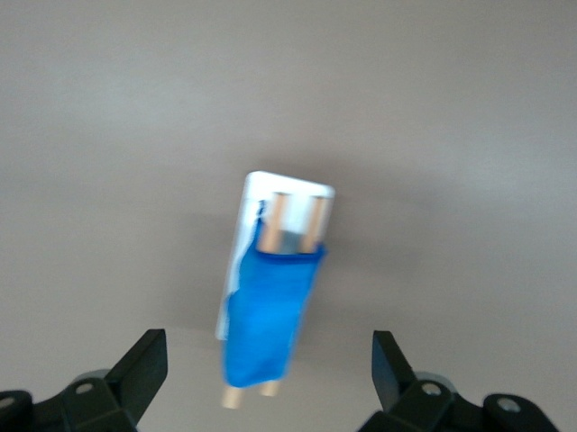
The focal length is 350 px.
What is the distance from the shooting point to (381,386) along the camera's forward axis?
137 mm

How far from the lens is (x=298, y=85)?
43.3 cm

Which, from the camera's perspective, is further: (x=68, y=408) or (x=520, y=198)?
(x=520, y=198)

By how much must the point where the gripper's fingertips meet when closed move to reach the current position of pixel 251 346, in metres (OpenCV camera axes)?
(-0.031, 0.069, 0.194)

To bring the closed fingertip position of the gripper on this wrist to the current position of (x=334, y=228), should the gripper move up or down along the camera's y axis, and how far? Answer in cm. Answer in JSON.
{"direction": "up", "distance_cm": 5.1}

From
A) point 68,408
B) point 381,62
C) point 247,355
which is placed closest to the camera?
point 68,408

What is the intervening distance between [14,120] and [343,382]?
561 mm

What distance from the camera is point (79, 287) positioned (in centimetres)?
46.8

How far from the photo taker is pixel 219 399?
0.517 meters

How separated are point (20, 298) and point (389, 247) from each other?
0.504 metres

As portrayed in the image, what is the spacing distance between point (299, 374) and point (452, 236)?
0.979ft

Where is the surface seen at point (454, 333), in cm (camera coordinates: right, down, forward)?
(24.5, 17.0, 51.9)

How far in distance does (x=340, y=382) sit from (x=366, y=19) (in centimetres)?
50.0

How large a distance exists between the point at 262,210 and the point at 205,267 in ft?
0.384

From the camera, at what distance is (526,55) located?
1.453 ft

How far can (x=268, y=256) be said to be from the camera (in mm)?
333

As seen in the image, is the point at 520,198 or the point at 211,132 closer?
the point at 211,132

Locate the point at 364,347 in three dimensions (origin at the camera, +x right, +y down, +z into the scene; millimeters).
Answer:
(108, 189, 514)

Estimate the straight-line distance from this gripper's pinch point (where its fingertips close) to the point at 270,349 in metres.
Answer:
0.221

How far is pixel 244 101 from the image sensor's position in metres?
0.433

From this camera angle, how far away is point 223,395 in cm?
51.6

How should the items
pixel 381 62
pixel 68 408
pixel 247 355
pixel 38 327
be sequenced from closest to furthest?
pixel 68 408 → pixel 247 355 → pixel 381 62 → pixel 38 327

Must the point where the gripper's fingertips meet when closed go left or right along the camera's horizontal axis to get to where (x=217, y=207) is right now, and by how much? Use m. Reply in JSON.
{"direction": "left", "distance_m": 0.086}

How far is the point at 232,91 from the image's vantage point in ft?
1.408

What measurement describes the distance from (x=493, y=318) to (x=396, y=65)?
39.1 cm

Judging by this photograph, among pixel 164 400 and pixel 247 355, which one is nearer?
pixel 247 355

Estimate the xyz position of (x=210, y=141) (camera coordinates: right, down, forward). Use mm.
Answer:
(-102, -99, 440)
